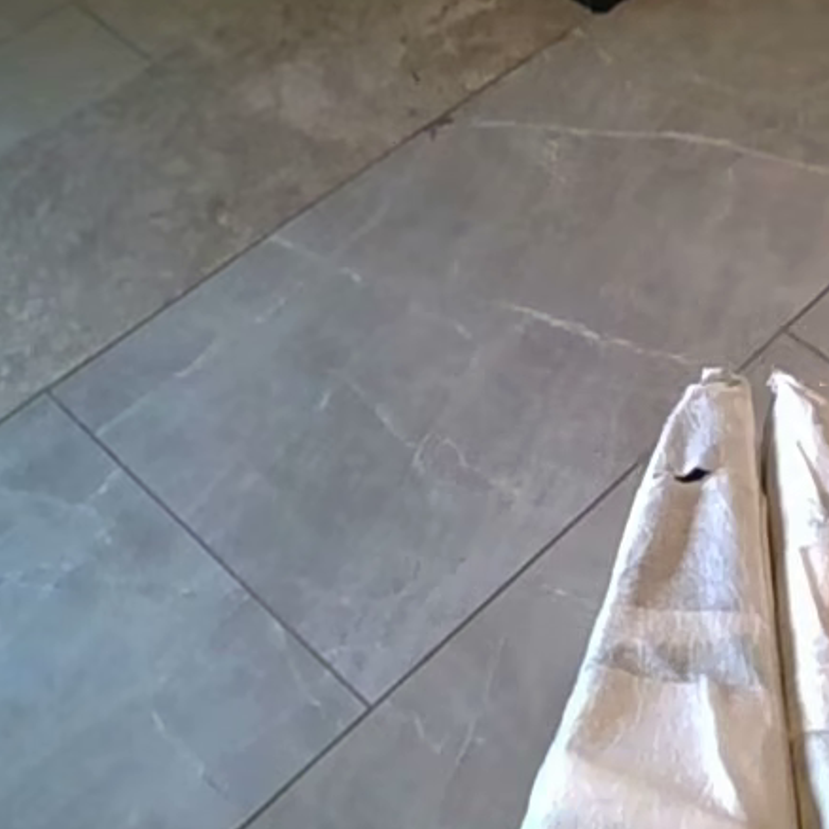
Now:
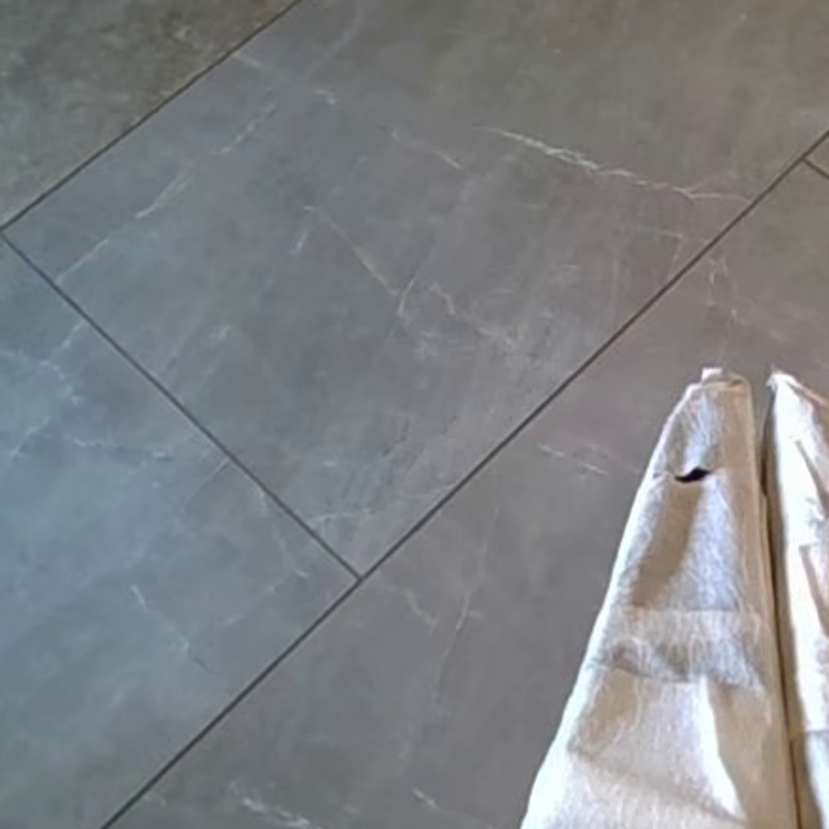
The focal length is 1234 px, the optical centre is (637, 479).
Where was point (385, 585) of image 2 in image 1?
[393, 713]
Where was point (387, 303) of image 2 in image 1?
[402, 455]
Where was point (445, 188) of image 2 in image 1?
[458, 354]
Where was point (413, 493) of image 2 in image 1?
[422, 627]
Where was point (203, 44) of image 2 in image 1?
[242, 229]
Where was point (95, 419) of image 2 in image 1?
[126, 558]
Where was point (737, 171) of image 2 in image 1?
[724, 340]
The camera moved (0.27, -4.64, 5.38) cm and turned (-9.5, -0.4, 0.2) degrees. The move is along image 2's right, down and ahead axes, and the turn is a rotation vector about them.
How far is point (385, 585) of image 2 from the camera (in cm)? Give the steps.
Same point in image 1: (393, 713)
Lens distortion: small
Without the rotation = (393, 713) rotated by (9.5, 0.4, -0.2) degrees = (407, 506)
Disparity in y = 506 - 585 = -79 px
Pixels from centre = 506 - 479 = 27 px
Depth = (focal length · move down - pixels from centre · move ahead) / disparity = (1234 · (-4.64) - 27 · 5.38) / (-79) = (-5725.76 - 145.26) / (-79) = -5871.02 / (-79) = 74.3 cm
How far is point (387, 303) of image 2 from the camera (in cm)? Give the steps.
Same point in image 1: (402, 455)
Lens distortion: small
Without the rotation = (402, 455) rotated by (9.5, 0.4, -0.2) degrees = (407, 249)
Disparity in y = 249 - 303 = -54 px
Pixels from centre = 249 - 479 = -230 px
Depth = (focal length · move down - pixels from centre · move ahead) / disparity = (1234 · (-4.64) - (-230) · 5.38) / (-54) = (-5725.76 - (-1237.4)) / (-54) = -4488.36 / (-54) = 83.1 cm
